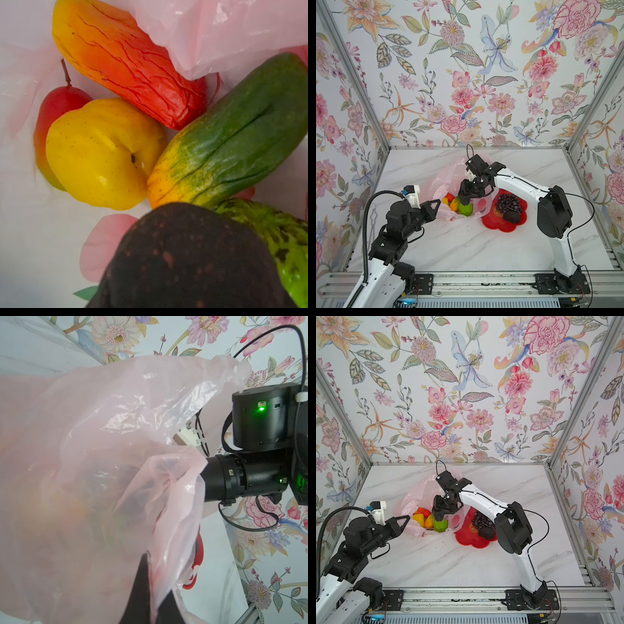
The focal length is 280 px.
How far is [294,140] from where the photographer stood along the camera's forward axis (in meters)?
0.124

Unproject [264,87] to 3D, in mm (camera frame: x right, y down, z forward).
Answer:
(51, -28, 119)

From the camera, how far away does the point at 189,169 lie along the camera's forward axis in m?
0.147

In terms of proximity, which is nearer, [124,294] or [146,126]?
[124,294]

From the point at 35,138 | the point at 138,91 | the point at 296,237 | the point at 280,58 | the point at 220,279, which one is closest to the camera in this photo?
the point at 220,279

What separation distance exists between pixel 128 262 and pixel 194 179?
0.079 metres

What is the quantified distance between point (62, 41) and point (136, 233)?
0.484ft

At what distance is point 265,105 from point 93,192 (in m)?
0.114

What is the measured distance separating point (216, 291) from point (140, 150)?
0.116 metres

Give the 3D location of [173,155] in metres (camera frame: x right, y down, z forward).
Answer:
(0.012, 0.001, 0.155)

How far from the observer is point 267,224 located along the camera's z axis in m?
0.145

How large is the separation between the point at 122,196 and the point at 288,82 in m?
0.115

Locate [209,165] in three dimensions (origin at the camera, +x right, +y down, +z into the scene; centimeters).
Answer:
(2.9, 0.5, 14.0)

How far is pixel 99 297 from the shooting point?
0.073 meters

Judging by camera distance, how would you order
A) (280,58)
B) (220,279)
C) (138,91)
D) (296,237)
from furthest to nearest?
(138,91)
(296,237)
(280,58)
(220,279)

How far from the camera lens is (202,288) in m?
0.066

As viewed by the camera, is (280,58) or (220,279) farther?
(280,58)

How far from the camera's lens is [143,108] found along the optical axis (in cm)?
17.3

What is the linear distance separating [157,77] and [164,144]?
0.151 ft

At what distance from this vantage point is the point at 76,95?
0.224 m

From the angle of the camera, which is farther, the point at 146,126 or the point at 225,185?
the point at 146,126

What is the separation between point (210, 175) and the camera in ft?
0.464

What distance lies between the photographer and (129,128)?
0.557 feet
